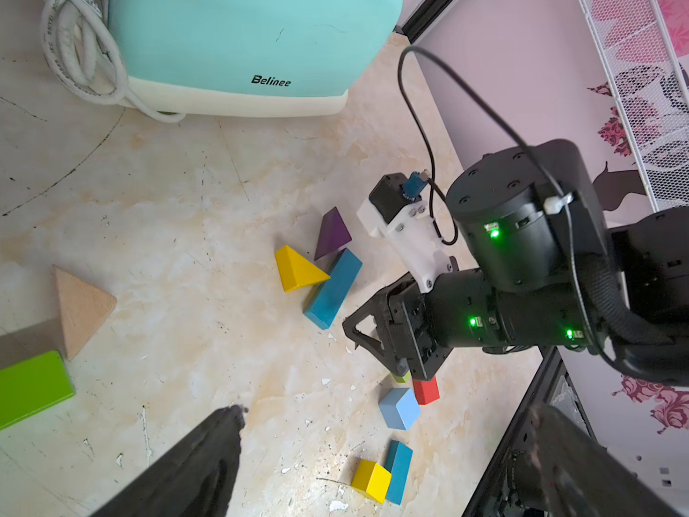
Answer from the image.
If motion from the green block at pixel [24, 385]'s position to the yellow block at pixel [373, 477]'s position continued one more equal step, would it end up to the right or left of the yellow block at pixel [373, 477]? Answer in JSON.
Answer:
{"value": "right"}
In pixel coordinates where y counts downward from the top row, which of the yellow block at pixel [373, 477] or the green block at pixel [24, 385] has the smaller y value? Answer in JSON.
Answer:
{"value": "the green block"}
Which direction, right or left, in the image should the green block at pixel [24, 385] be carried to place it onto the yellow block at pixel [373, 477]? Answer in JSON.
Answer:
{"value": "right"}
Is the claim 'the yellow block at pixel [373, 477] is nearer the camera than the green block at pixel [24, 385]' false? Answer in JSON.
Answer:
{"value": "yes"}
